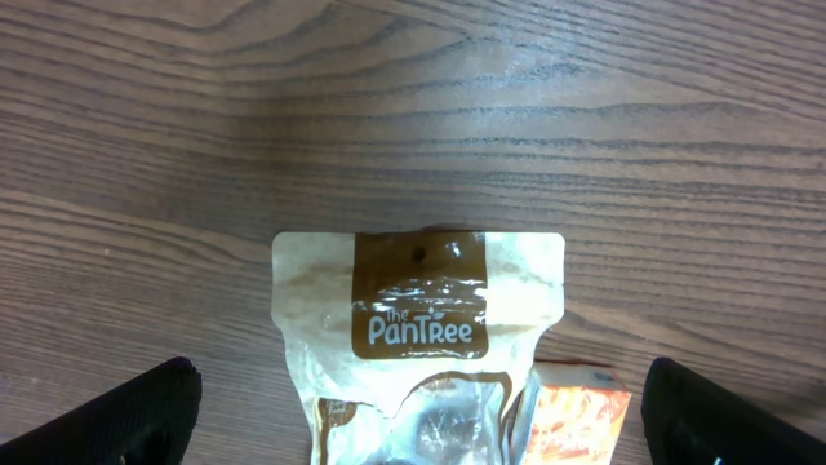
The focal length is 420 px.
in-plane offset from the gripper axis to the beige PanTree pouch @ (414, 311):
Right by 0.1 centimeters, down by 5.7 centimeters.
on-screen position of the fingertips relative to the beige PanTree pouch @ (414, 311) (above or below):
Below.
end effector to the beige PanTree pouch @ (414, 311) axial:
10.2 centimeters.
